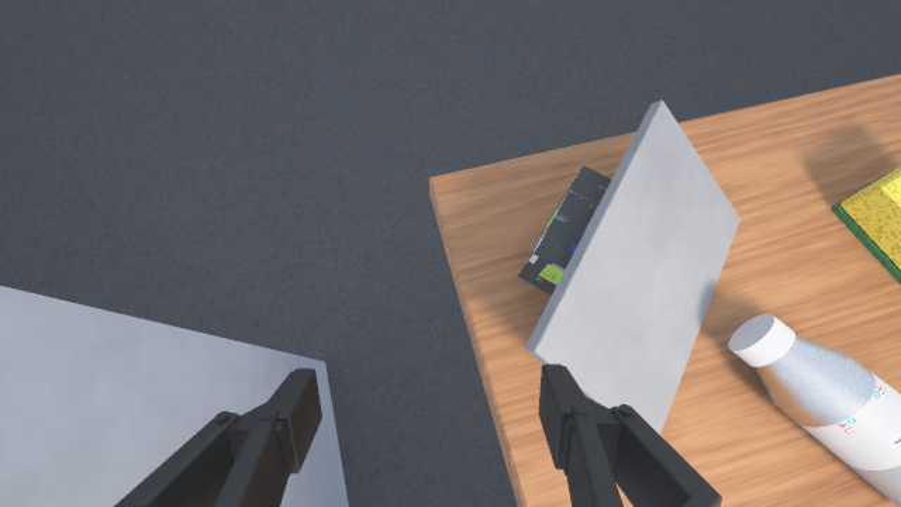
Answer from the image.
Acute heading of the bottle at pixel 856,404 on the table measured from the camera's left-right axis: 44 deg
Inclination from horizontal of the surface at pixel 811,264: 0 deg
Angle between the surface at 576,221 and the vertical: 90 deg
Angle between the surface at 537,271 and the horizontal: 90 deg
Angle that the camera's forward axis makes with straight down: 19 deg
